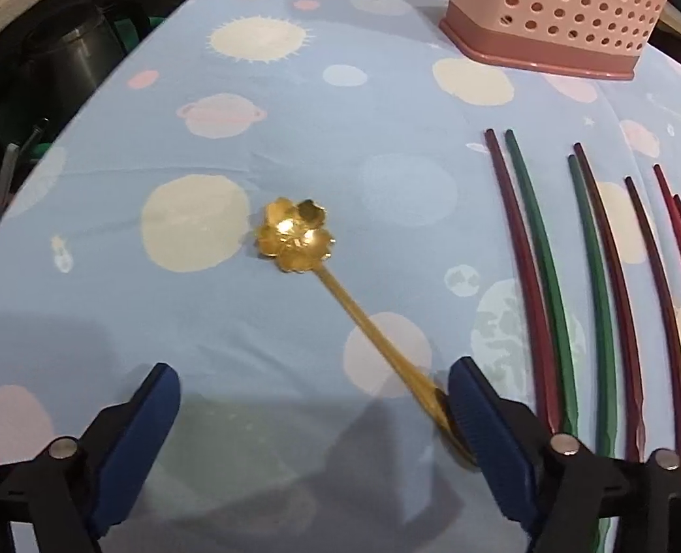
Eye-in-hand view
How much farther from the viewer is pixel x=112, y=124 than pixel x=279, y=471 (centimetres)? Just the number.
6.3
Looking at this photo, what's the depth of pixel x=36, y=378 (centimetres)? Just the number.
11.2
the depth at pixel x=591, y=42 (centimetres)? Just the number.
20.4
ok so pixel x=538, y=461 and pixel x=467, y=221, which one is further away from the camera in this shot
pixel x=467, y=221
